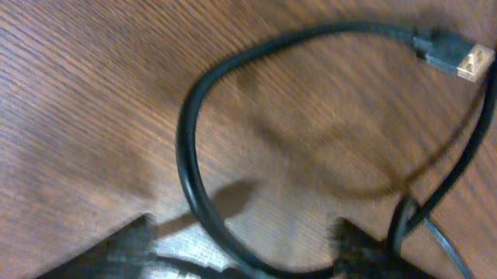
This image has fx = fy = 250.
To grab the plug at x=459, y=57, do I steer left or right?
Pretty sure it's right.
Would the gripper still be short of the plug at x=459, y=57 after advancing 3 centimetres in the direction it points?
yes
